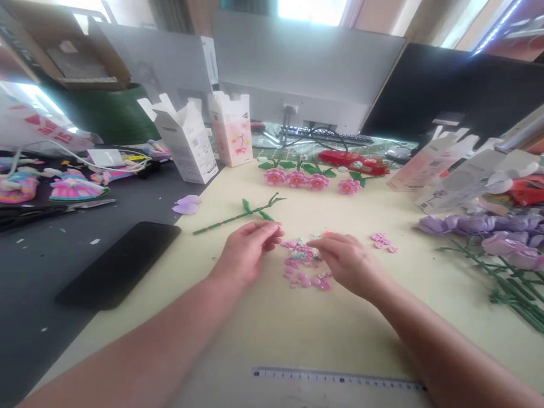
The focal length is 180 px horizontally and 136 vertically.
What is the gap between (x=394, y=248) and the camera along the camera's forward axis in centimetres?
33.9

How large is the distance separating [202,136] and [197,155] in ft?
0.20

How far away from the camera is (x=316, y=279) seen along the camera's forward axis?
290mm

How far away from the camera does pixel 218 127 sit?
459mm

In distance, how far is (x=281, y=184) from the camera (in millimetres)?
490

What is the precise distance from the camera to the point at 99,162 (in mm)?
445

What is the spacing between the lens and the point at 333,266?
0.24m

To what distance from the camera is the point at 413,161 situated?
0.44 meters

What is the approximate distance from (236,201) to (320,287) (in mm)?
295

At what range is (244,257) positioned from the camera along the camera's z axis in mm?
226

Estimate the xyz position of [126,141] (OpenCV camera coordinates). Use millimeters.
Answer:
(-464, -264, 628)

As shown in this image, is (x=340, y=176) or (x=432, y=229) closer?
(x=432, y=229)

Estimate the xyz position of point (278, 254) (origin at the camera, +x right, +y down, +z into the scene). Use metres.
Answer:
(0.014, 0.123, 0.325)

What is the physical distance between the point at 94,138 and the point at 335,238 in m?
0.78

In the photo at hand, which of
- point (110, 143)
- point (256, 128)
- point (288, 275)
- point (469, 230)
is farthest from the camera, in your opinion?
point (256, 128)

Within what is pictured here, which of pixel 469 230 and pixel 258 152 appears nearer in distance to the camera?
pixel 469 230

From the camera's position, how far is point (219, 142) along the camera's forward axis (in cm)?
49.8

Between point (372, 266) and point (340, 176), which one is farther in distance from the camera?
point (340, 176)

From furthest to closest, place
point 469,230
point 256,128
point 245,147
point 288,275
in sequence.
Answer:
point 256,128
point 245,147
point 469,230
point 288,275

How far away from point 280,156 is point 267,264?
1.627 feet

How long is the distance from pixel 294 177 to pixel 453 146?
36.8 centimetres

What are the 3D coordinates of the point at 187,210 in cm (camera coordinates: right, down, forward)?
(-17.8, 1.8, 40.0)

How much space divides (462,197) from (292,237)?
1.388 feet
